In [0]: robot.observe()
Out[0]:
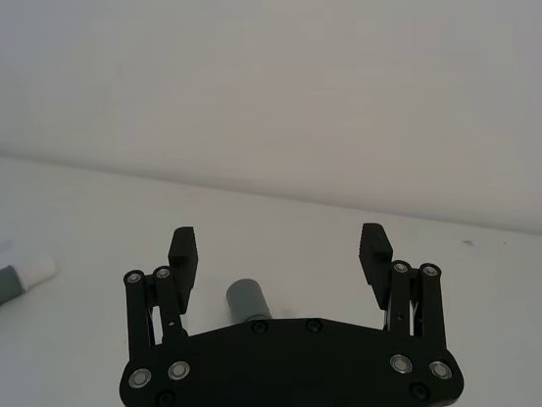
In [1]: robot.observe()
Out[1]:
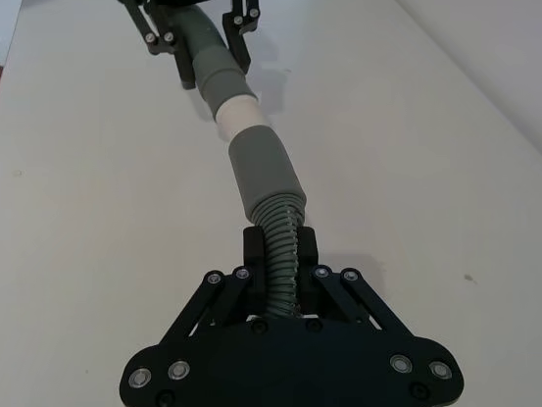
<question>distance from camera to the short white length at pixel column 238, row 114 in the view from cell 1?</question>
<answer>Its depth is about 19 centimeters.</answer>
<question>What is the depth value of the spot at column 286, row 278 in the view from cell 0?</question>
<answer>The spot at column 286, row 278 in the view from cell 0 sits about 33 centimeters away.</answer>
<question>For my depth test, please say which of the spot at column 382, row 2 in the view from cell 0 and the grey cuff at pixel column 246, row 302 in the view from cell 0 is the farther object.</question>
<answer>The spot at column 382, row 2 in the view from cell 0 is further away.</answer>
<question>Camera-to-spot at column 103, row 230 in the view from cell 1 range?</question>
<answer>27 centimeters.</answer>
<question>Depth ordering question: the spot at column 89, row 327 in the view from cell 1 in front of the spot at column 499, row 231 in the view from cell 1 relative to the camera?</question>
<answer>Yep.</answer>
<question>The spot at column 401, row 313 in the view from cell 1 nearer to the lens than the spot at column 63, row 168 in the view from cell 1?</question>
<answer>Yep.</answer>
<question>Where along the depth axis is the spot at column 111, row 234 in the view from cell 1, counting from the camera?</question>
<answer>I'd say 26 centimeters.</answer>
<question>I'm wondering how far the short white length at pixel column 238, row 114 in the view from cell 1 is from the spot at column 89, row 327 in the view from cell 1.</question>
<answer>I get 15 centimeters.</answer>
